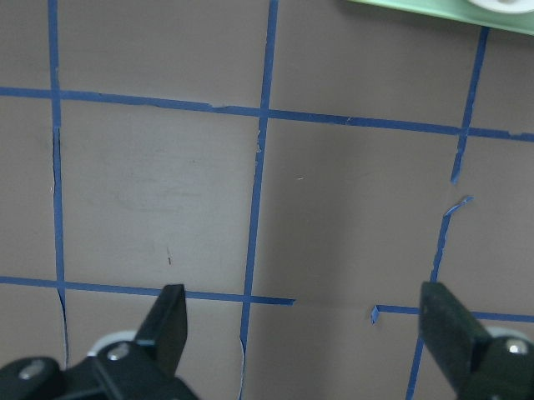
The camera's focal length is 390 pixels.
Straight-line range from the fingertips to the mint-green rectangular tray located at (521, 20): 449 millimeters.
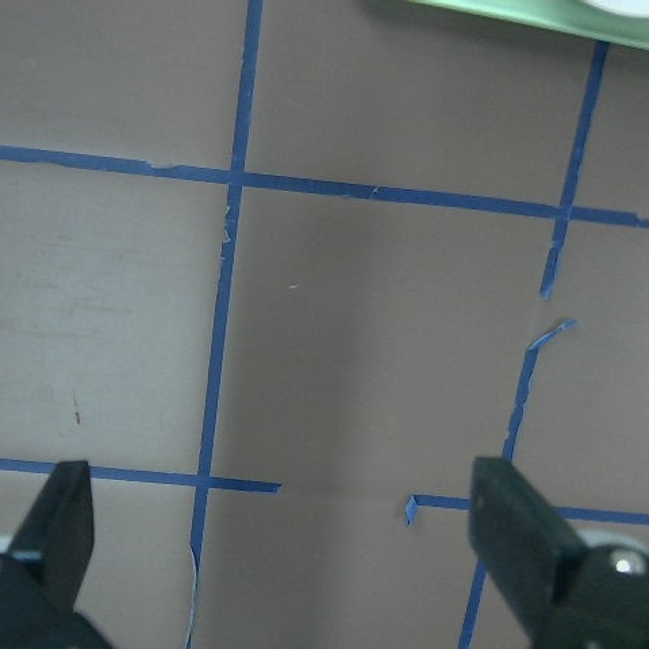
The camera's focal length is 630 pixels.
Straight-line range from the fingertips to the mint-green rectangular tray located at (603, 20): 428 millimeters.
